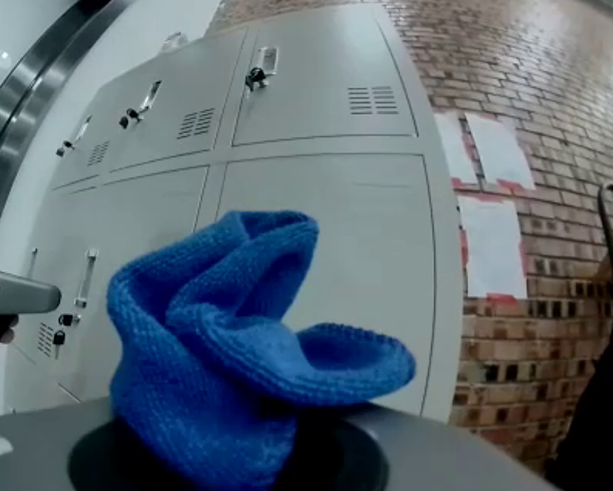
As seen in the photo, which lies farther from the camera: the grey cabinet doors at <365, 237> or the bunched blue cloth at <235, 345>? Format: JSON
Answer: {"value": "grey cabinet doors"}
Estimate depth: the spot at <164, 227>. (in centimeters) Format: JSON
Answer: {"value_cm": 30.3}
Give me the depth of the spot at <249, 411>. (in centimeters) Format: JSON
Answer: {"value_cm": 5.7}
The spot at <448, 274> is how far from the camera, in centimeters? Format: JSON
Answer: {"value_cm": 25.1}
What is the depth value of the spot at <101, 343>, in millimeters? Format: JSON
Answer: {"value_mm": 251}
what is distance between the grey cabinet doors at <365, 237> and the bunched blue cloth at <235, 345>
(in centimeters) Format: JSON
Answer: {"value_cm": 23.4}
